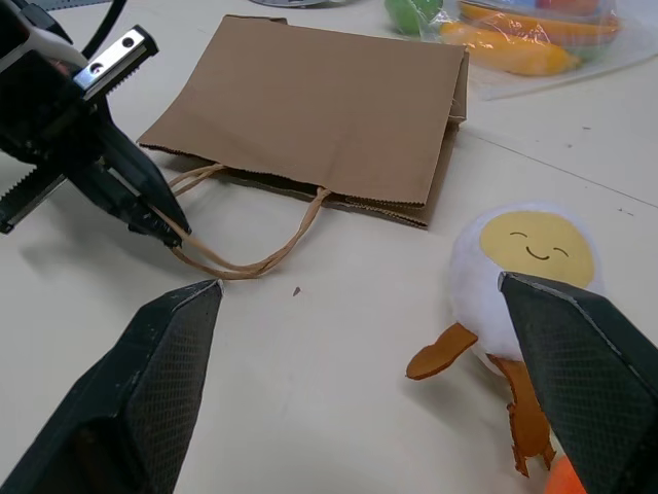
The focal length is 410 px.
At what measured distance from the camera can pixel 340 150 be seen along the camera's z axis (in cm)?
25.9

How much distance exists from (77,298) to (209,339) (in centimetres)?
15.0

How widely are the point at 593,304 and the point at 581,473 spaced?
30 millimetres

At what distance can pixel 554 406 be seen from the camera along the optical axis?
0.080 metres

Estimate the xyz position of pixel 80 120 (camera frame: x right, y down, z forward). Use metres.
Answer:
(-0.119, -0.061, 0.193)

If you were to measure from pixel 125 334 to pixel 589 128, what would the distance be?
38.7cm

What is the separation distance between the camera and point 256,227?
0.241 metres

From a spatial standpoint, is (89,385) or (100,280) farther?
(100,280)

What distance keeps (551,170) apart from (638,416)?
27.3 centimetres

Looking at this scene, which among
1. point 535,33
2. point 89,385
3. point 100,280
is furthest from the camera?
point 535,33

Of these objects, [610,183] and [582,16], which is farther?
[582,16]

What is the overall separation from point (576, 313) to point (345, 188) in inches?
7.10

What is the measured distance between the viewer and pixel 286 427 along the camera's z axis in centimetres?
15.6

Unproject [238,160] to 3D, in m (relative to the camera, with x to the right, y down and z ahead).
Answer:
(-0.056, -0.056, 0.262)

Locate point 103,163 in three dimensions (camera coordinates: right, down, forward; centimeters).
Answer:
(-10.9, -4.0, 19.6)

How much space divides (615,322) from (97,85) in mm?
219

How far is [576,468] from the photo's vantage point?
7.3 centimetres

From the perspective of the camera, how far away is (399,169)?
248mm

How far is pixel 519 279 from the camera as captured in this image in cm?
9.4

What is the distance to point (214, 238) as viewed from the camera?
0.235 m

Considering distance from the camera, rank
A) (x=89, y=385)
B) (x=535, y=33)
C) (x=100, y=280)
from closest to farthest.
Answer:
1. (x=89, y=385)
2. (x=100, y=280)
3. (x=535, y=33)

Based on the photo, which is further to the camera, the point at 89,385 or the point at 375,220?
the point at 375,220

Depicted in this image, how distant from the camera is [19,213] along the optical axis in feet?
0.669
